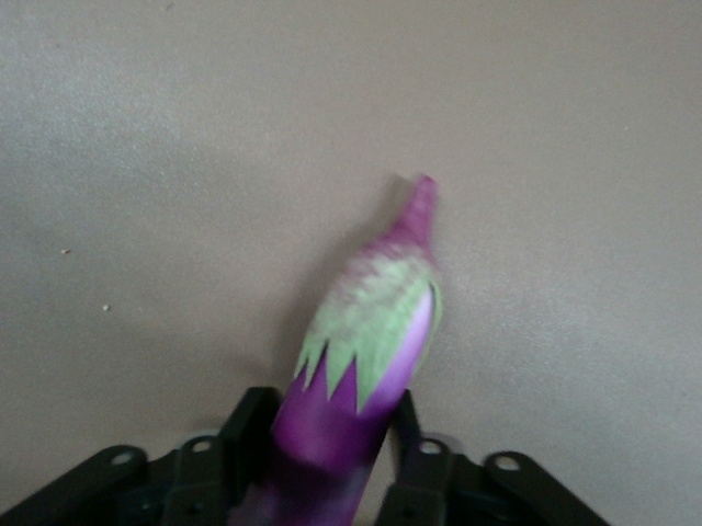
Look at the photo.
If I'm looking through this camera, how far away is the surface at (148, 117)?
0.145 m
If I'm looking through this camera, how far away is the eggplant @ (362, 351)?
0.123 m
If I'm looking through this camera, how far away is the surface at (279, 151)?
0.151 m
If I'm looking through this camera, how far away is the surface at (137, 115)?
0.145 m
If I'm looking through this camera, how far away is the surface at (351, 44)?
0.153 m
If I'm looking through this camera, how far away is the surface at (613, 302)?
0.171 m
